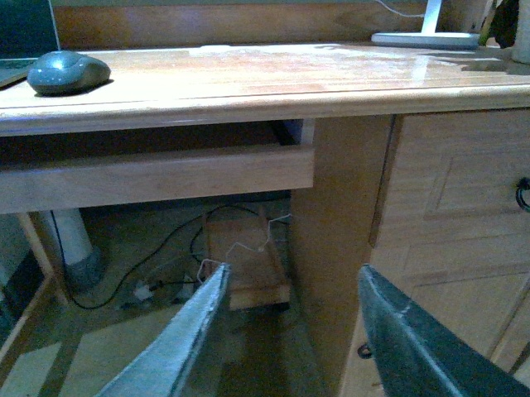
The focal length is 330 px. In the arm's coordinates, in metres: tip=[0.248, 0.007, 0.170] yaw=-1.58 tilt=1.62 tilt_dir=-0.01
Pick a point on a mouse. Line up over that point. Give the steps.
Mouse: pixel (61, 72)
Where the gripper would land: (291, 299)
Gap right in the image ≈ -0.207 m
Gap up in the image ≈ 0.262 m
Image right, in the arm's axes = (cos(yaw), sin(yaw)) = (cos(-1.58), sin(-1.58)) = (-0.009, -1.000)
Image up, in the arm's axes = (-sin(yaw), cos(yaw)) = (1.000, -0.009)
Move = gap right * image right + gap up * image up = -0.207 * (-0.009, -1.000) + 0.262 * (1.000, -0.009) = (0.264, 0.205) m
New position = tip + move = (0.248, 0.007) + (0.264, 0.205) = (0.512, 0.212) m
Length of the move = sqrt(0.264^2 + 0.205^2) = 0.334 m
Already lined up (within 0.02 m)? 0.334 >= 0.02, so no
